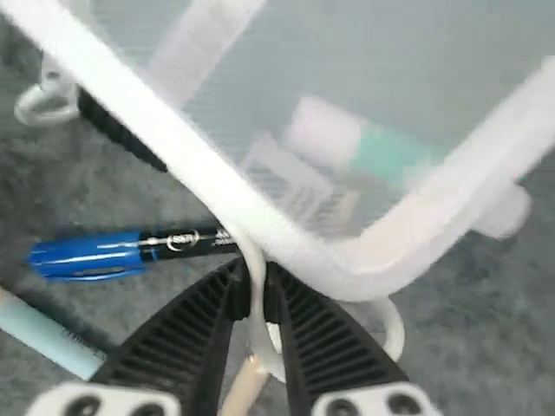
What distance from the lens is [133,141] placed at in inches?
5.49

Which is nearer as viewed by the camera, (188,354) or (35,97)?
(188,354)

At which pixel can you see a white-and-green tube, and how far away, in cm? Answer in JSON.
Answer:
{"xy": [364, 147], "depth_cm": 13.8}

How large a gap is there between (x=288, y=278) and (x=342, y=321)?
0.028m

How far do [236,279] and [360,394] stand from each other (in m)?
0.054

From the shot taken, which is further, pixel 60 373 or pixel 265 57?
pixel 60 373

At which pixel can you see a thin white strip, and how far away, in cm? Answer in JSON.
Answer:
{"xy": [253, 299], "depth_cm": 12.5}

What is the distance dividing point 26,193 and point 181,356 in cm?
10.4

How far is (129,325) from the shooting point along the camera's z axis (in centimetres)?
16.2

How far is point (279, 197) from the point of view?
14.3cm

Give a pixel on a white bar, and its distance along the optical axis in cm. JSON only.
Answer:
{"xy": [198, 45], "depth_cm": 12.9}

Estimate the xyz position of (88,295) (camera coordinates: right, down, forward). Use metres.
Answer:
(-0.080, 0.035, 0.159)

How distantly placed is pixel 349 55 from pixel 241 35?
0.119 ft

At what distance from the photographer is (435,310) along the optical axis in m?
0.155

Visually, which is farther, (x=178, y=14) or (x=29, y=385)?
(x=29, y=385)

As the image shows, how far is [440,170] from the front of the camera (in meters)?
0.138

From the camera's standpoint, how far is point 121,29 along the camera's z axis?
12.9cm

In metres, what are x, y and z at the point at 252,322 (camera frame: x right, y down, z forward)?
(-0.011, 0.037, 0.126)

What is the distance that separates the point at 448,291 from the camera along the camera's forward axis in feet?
0.501

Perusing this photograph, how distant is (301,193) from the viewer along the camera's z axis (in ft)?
0.468
